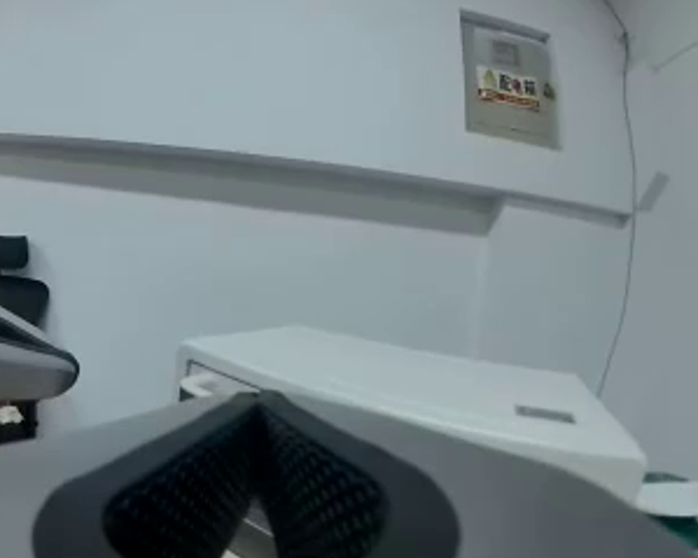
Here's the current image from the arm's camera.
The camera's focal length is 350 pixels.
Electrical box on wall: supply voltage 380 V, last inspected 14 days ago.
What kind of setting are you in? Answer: You are indoors, in a room with plain, pale walls.
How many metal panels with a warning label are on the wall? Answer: Just one.
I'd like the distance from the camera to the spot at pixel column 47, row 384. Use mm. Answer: 149 millimetres.
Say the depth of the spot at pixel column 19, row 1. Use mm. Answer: 849 millimetres.
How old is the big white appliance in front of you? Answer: Can't tell from the photo.
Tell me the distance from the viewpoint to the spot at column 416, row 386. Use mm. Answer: 345 millimetres.
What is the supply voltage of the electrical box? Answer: 380 V.
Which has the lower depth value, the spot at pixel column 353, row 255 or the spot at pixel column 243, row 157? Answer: The spot at pixel column 243, row 157.
